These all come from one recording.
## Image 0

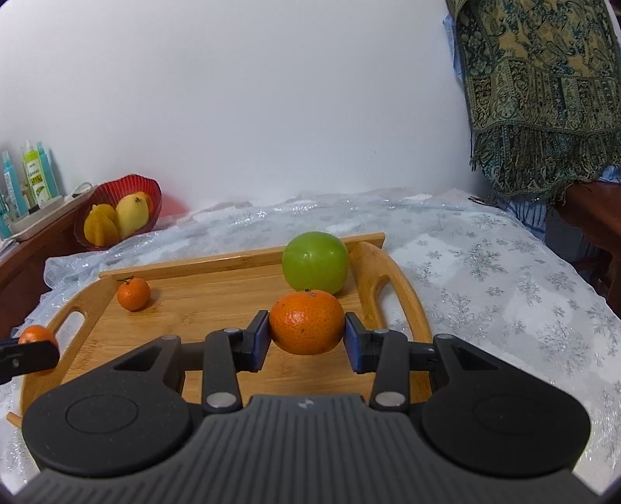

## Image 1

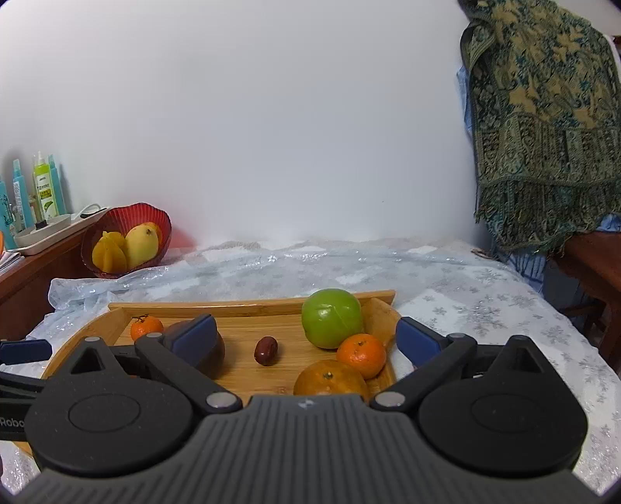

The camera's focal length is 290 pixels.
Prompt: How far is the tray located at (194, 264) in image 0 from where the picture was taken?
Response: 32.3cm

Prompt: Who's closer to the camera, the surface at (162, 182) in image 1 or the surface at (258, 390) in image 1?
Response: the surface at (258, 390) in image 1

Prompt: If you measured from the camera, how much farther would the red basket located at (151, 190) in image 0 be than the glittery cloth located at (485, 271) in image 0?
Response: 28.7cm

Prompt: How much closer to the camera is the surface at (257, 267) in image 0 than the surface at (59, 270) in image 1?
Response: 11.5cm

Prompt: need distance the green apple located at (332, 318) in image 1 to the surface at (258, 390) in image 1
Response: 9.2cm

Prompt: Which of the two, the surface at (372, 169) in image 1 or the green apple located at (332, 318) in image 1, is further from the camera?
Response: the surface at (372, 169) in image 1

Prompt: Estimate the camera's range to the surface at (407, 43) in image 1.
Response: 49.6cm

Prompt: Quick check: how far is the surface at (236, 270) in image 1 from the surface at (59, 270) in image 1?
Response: 39.9cm

